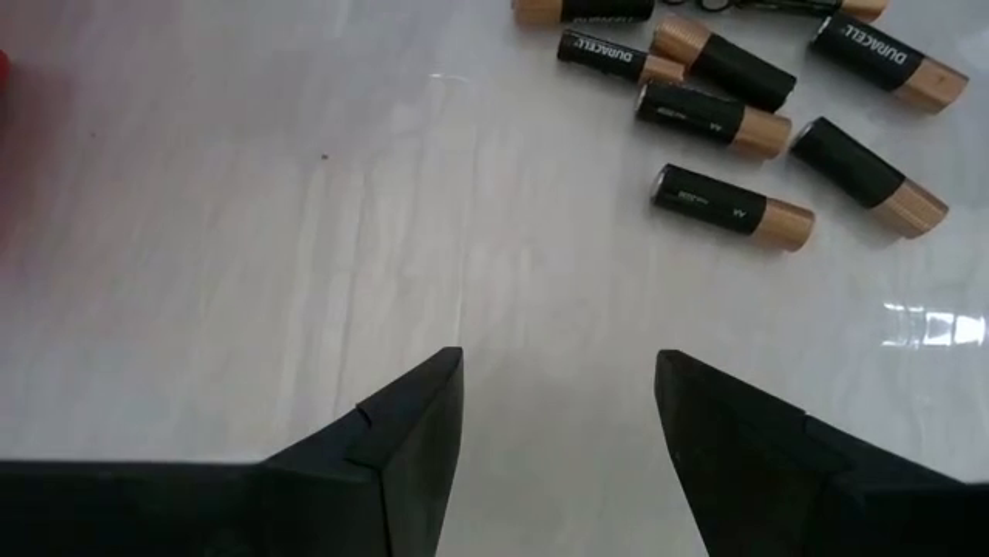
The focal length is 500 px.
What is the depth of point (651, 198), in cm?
16.7
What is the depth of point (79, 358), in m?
0.154
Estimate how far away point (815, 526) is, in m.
0.056
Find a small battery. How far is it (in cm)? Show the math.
Pixel: (853, 44)
Endpoints: (820, 28), (955, 98)
Apparent span = sqrt((955 - 820)**2 + (98 - 28)**2) = 152 px
True span ~ 4.9 cm
Depth = focal length * true span / apparent span = 500 * 4.9 / 152 = 16.1 cm
